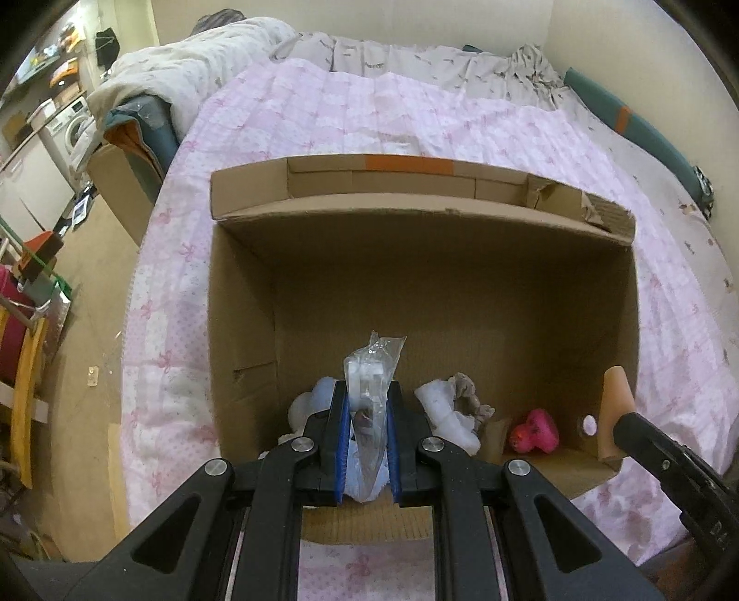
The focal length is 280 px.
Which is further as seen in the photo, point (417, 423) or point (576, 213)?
point (576, 213)

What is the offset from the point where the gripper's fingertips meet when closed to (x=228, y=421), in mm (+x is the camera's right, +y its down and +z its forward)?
(-74, 22, 2)

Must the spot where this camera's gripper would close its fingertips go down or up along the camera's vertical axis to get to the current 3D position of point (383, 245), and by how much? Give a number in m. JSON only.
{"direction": "up", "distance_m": 0.079}

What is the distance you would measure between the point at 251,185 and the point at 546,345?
0.922ft

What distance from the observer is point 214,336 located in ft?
0.415

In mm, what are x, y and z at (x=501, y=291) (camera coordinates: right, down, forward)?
(119, -21, 230)

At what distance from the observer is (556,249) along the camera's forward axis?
168 millimetres

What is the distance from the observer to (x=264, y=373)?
19.7cm

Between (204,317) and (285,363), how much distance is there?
0.112 meters

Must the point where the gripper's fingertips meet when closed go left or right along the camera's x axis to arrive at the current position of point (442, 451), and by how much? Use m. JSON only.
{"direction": "right", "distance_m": 0.021}

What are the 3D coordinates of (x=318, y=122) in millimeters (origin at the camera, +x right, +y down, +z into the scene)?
(-93, -372, 455)

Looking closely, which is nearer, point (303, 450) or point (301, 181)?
point (303, 450)

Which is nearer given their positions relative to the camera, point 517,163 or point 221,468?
point 221,468

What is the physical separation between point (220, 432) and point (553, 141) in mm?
796

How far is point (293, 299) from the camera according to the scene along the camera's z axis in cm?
22.7

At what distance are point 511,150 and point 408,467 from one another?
0.575 metres

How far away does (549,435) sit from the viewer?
0.613 ft

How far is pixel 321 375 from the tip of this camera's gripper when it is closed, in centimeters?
10.0

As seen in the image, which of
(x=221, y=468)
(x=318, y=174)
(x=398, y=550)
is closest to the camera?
(x=221, y=468)

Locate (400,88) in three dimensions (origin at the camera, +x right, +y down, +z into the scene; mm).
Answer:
(80, -528, 510)

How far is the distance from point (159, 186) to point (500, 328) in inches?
19.84

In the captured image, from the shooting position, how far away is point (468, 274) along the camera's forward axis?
23.0 centimetres

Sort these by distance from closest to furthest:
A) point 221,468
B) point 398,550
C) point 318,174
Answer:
point 221,468
point 398,550
point 318,174

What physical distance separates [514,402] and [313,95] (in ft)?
2.202

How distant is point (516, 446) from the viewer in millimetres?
204

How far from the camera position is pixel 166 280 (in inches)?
10.49

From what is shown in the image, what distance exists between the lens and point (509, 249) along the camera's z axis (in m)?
0.179
